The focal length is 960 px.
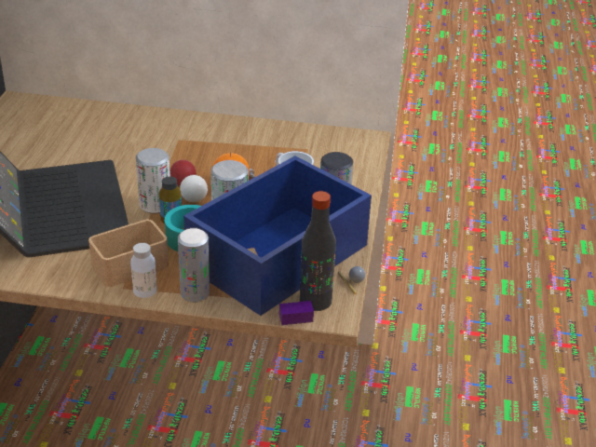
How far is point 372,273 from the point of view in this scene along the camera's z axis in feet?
8.292

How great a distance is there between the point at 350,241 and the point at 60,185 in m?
0.635

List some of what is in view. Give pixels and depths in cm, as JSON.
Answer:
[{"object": "can", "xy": [151, 177], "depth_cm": 191.7}]

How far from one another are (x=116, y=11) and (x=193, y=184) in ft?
1.678

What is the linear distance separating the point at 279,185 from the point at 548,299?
1.246 metres

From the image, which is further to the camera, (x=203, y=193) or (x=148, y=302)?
(x=203, y=193)

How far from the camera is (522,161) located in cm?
348.7

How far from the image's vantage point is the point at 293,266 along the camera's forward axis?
68.47 inches

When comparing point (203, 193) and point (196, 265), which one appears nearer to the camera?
point (196, 265)

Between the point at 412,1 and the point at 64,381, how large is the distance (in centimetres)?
285.2

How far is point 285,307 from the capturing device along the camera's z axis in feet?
5.608

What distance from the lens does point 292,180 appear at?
1.957 m

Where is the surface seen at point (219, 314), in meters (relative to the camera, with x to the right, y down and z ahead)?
(-0.141, 0.163, 1.728)

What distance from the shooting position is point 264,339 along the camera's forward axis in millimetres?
2677

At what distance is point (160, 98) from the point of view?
91.48 inches

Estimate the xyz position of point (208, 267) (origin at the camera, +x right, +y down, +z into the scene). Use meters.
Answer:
(-0.161, 0.079, 1.724)

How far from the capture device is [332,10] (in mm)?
2124

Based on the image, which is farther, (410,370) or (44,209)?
(410,370)
